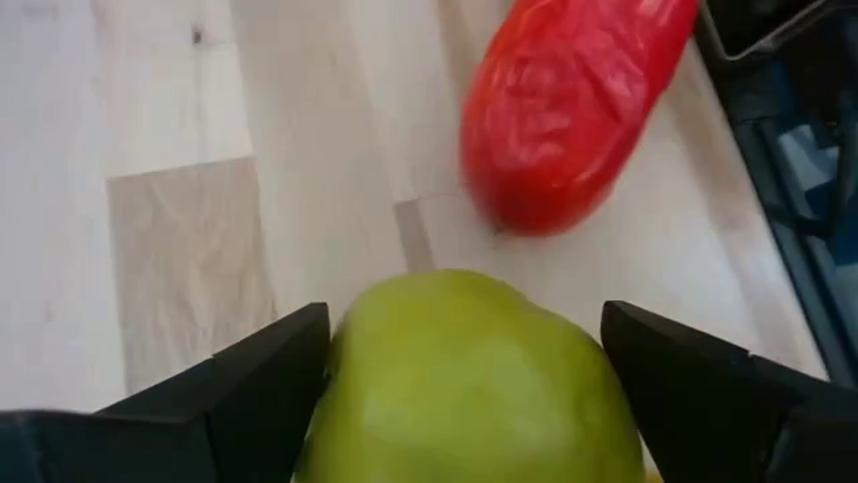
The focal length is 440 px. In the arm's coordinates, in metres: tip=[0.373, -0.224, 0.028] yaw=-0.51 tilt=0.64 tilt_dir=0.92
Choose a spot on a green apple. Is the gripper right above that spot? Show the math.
Green apple: pixel (471, 383)
Going straight down, the gripper lands at: (471, 321)
Error right in the picture ≈ -0.006 m
Error up in the picture ≈ -0.015 m
Picture right, in the arm's axes = (cos(yaw), sin(yaw)) = (cos(-0.51), sin(-0.51)) = (0.873, -0.488)
Picture up, in the arm's axes = (-sin(yaw), cos(yaw)) = (0.488, 0.873)
Move = error right × picture right + error up × picture up = -0.006 × (0.873, -0.488) + (-0.015) × (0.488, 0.873) = (-0.013, -0.010) m
Goal = tip + move = (0.373, -0.224) + (-0.013, -0.010) = (0.360, -0.234) m
Length of the move = √((-0.013)² + (-0.010)²) = 0.016 m
Lined up (within 0.02 m)? 0.016 < 0.02, so yes
